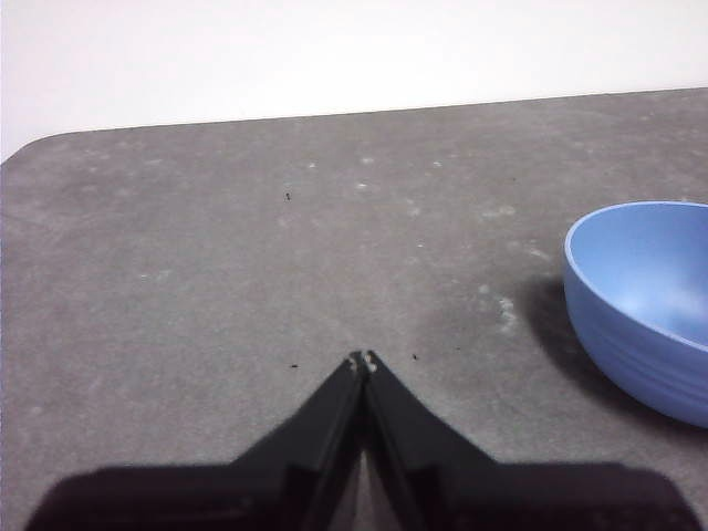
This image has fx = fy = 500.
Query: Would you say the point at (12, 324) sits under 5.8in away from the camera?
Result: No.
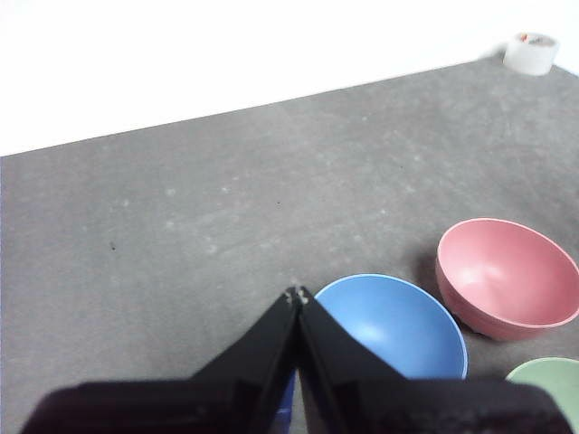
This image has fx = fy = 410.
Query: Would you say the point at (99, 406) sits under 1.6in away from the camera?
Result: No.
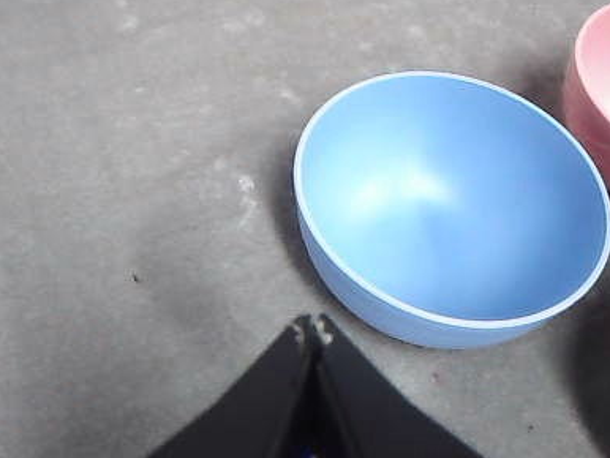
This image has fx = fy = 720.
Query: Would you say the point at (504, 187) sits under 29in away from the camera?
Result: Yes.
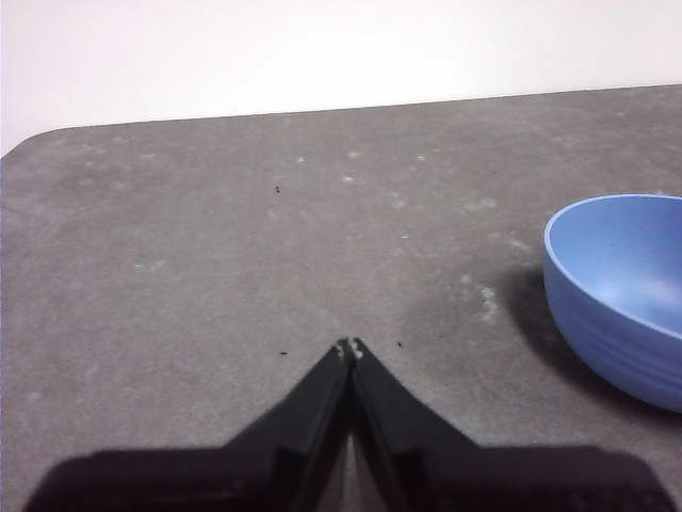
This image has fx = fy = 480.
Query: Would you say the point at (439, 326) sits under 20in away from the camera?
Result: Yes.
